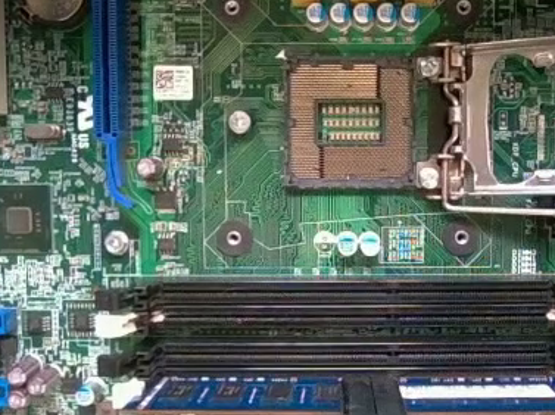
* **the processor socket at (351, 121) → the ram at (311, 393) length:** 8.8 centimetres
* **grip width for the processor socket at (351, 121):** 4.0 centimetres
* **the ram at (311, 393) distance from lens:** 18.1 centimetres
